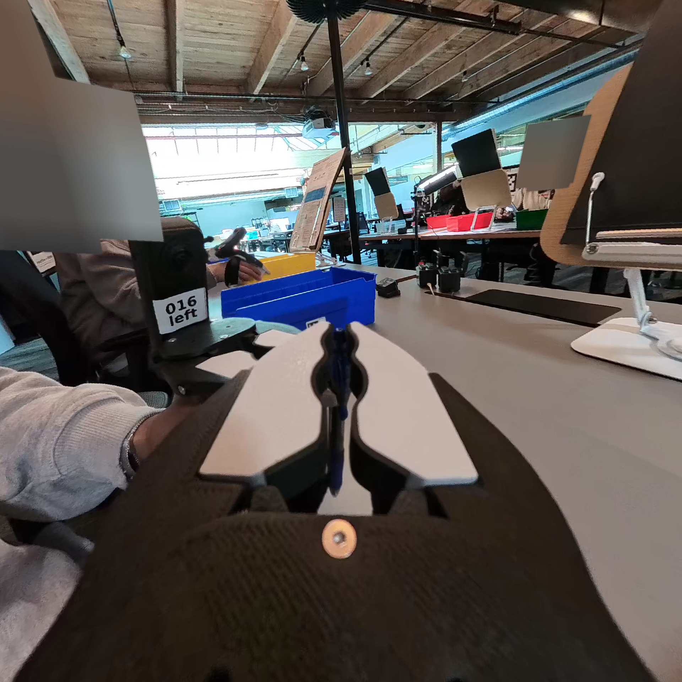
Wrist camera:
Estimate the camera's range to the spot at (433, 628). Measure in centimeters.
approx. 4.1cm
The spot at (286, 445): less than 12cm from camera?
yes
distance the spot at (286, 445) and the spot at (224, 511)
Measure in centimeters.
approx. 1.9cm
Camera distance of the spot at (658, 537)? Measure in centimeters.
approx. 18.1cm
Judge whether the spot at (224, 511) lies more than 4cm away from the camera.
yes
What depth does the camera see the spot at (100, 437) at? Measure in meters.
approx. 0.250m
